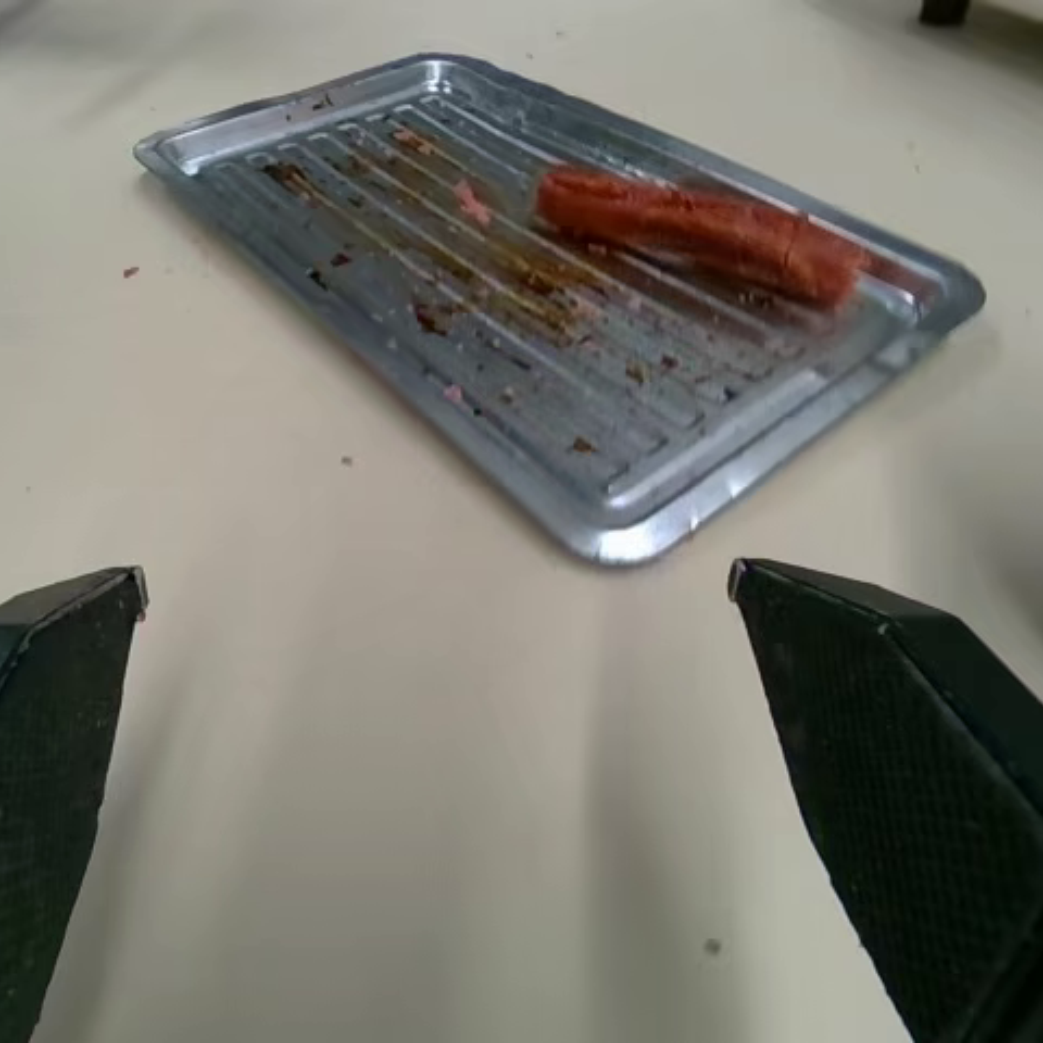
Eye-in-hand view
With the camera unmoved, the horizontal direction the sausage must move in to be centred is left.
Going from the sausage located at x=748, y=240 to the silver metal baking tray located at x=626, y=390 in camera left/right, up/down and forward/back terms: 3.7 cm to the left, 4.3 cm down and 1.3 cm back.
